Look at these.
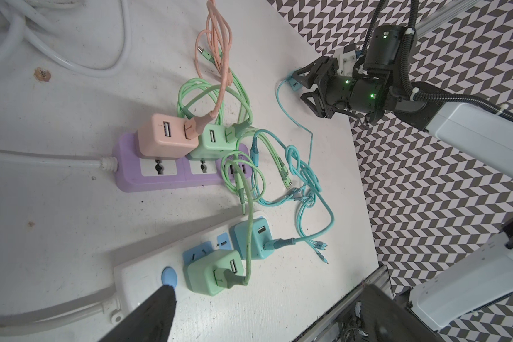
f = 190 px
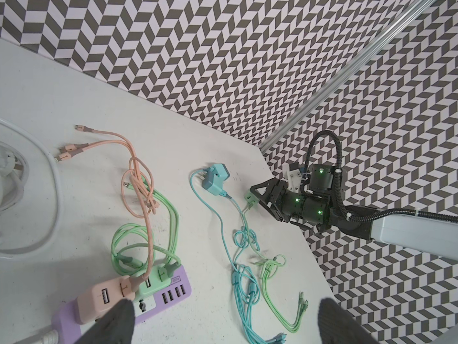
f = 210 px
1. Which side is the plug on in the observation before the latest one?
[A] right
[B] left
[B] left
